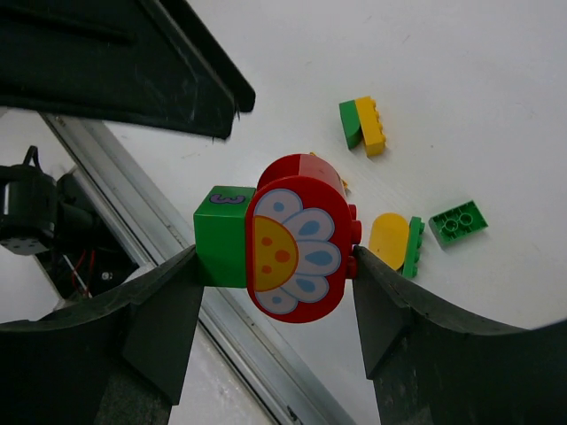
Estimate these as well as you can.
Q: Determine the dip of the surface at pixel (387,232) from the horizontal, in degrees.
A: around 2 deg
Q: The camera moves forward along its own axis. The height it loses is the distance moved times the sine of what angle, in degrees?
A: around 69 deg
